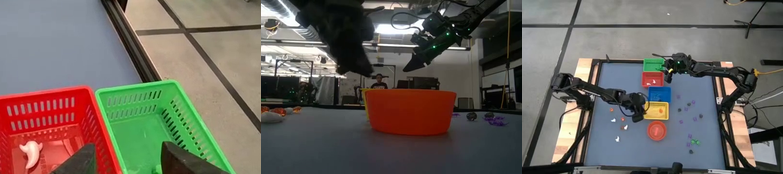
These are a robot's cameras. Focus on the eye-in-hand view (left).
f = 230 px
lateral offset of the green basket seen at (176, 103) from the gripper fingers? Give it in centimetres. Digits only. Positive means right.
8.1

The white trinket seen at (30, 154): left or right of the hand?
left

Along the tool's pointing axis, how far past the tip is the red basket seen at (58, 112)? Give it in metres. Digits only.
0.160

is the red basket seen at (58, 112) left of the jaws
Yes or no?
Yes

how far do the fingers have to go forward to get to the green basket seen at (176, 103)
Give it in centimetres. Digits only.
18.4

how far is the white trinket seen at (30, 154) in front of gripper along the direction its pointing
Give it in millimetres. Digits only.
123

